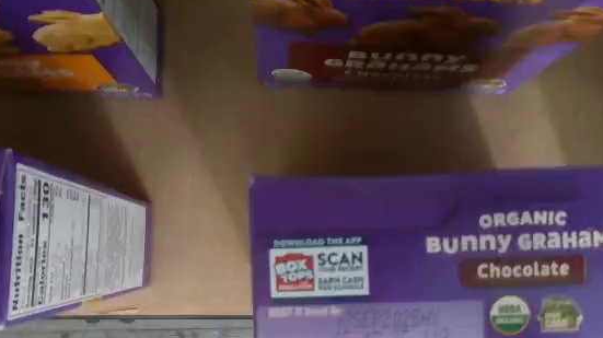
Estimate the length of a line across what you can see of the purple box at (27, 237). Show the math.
True size ≈ 4.5 cm
Opposite edges: (26, 319), (28, 159)
Size in pixels = sqrt((28 - 26)^2 + (319 - 159)^2) = 160 px
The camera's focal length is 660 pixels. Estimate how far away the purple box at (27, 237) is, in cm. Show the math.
Distance from the camera = focal length * true size / size in pixels = 660 * 4.5 / 160 = 18.6 cm
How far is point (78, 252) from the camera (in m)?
0.232
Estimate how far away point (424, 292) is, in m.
0.165
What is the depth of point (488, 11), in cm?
24.6
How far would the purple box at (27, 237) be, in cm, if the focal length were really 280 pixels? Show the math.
Distance from the camera = focal length * true size / size in pixels = 280 * 4.5 / 160 = 7.9 cm
